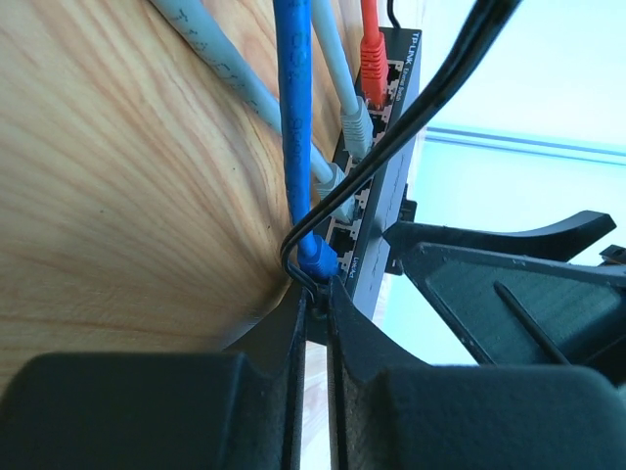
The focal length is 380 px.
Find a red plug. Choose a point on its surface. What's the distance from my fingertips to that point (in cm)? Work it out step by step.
Where the fingertips would meet: pixel (316, 290), depth ≈ 14.9 cm
Red plug: pixel (375, 69), depth ≈ 16.1 cm
Ahead = object depth − fingertip depth = 16.1 − 14.9 = 1.2 cm
Right of the fingertips ≈ 2.5 cm
Down from the fingertips ≈ -9.2 cm
Straight-line distance = √(ahead² + right² + down²) = √(1.2² + 2.5² + (-9.2)²) = 9.6 cm
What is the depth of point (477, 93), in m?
0.634
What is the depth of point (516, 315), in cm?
14.2
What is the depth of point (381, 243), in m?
0.204
